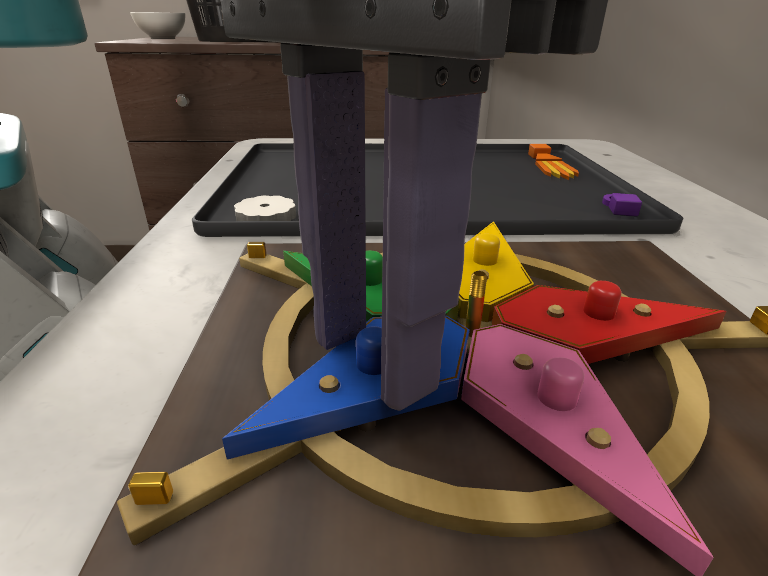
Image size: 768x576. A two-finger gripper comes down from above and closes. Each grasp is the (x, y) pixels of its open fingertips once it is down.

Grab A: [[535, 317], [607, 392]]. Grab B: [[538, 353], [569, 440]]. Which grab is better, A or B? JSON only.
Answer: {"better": "B", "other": "misses"}

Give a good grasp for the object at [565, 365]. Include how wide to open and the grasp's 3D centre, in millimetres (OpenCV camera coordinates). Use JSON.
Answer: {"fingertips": [[540, 350], [577, 445]], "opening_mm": 56, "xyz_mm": [71, 43, 194]}

